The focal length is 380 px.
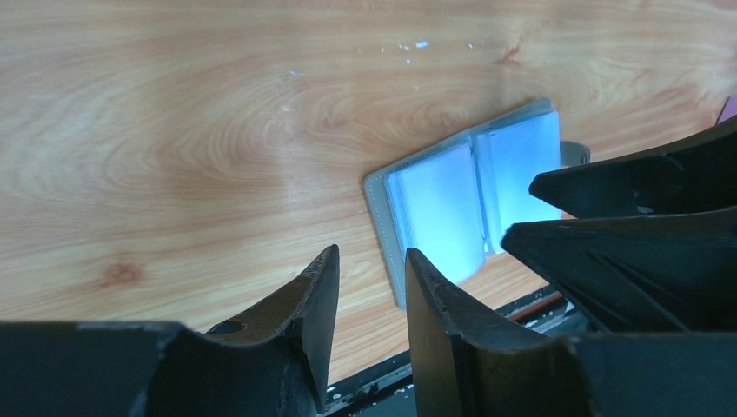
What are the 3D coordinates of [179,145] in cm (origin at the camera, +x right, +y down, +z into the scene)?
(-9.0, -3.0, 17.1)

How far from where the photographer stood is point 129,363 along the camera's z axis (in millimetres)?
31

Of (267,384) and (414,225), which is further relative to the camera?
(414,225)

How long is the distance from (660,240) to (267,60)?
0.180m

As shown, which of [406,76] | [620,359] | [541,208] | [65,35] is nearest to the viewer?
[620,359]

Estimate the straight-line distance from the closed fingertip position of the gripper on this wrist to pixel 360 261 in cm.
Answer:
9.1

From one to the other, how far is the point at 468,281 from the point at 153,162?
229 millimetres

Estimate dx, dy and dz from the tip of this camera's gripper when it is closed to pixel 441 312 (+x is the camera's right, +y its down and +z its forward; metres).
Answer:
(0.016, 0.005, -0.065)

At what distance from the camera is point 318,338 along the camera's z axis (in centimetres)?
9.1

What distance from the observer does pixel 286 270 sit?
215mm

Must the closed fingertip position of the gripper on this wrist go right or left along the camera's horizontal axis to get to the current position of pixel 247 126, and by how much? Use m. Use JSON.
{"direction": "left", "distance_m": 0.061}

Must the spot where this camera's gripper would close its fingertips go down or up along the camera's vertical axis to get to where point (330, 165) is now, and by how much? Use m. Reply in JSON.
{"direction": "up", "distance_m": 0.044}

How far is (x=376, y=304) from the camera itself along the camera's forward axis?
255 millimetres

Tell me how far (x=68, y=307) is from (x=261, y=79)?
13.5cm

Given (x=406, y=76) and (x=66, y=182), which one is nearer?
(x=66, y=182)

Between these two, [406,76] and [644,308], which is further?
[406,76]

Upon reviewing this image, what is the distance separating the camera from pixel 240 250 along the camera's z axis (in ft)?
0.651

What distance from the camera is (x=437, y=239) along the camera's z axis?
251 millimetres

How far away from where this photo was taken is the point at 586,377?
3.2cm

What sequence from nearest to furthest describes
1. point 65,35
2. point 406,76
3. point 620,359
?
point 620,359 < point 65,35 < point 406,76

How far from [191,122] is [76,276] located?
85 millimetres

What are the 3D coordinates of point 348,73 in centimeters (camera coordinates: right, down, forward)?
(-1.5, -7.5, 20.2)

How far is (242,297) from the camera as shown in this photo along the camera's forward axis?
0.206 m

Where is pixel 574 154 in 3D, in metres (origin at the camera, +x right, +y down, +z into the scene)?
(0.154, -0.045, 0.288)

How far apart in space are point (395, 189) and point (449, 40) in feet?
0.320

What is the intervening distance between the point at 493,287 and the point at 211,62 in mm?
261

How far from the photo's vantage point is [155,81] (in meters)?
0.160
